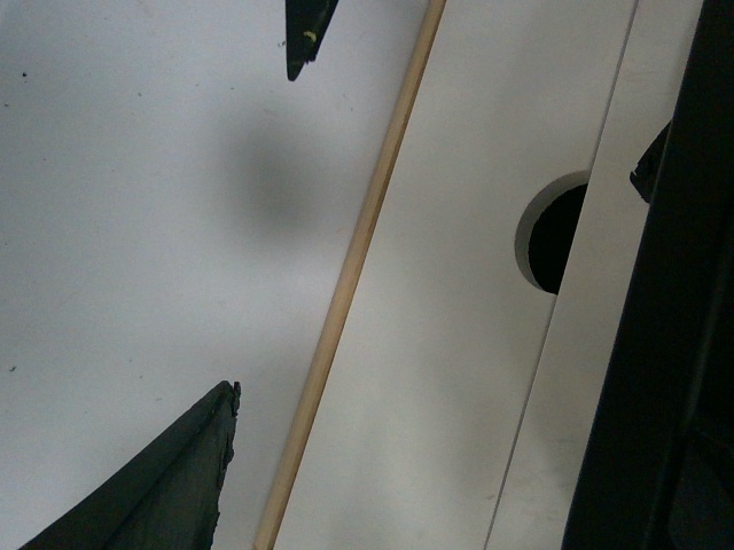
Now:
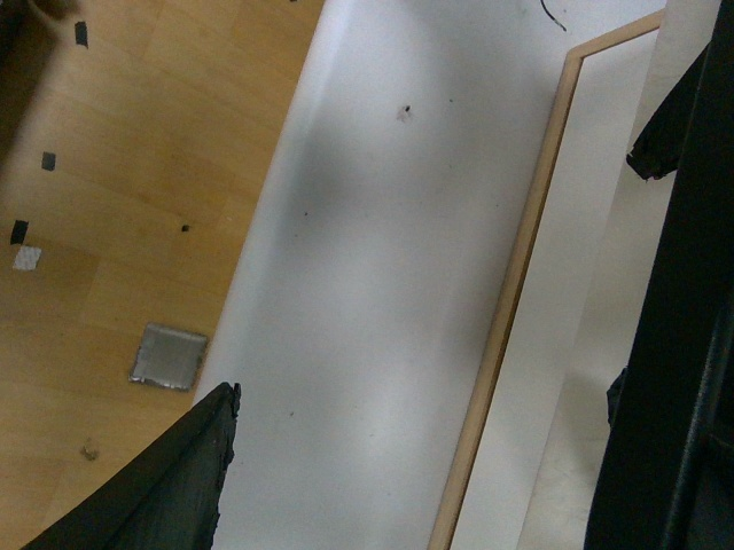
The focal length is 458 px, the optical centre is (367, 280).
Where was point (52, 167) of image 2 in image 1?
out of view
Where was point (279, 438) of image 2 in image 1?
[2, 400]
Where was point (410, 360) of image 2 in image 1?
[223, 293]
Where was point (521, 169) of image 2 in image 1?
[385, 52]
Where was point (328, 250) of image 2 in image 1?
[78, 129]
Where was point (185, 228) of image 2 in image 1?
hidden
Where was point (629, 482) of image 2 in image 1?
on the gripper
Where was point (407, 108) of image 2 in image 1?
out of view
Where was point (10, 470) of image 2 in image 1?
out of view
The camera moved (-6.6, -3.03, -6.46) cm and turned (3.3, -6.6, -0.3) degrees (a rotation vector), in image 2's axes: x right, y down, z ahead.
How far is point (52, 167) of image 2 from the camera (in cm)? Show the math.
Same point in image 1: out of view, so can't triangulate
Depth ≈ 81.2 cm
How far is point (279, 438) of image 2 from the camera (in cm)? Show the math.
Same point in image 1: (2, 400)
Lens distortion: small
With the camera's turn undone = (2, 400) rotated by (-3.3, 6.6, 0.3) degrees = (76, 416)
Parallax in x = 76 − 279 = -203 px
Pixels from centre = 76 − 367 = -291 px
Depth = (focal length × move right − pixels from centre × move ahead) / parallax = (458 × (-6.6) − (-291) × (-6.46)) / (-203) = (-3022.8 − 1879.86) / (-203) = -4902.66 / (-203) = 24.2 cm
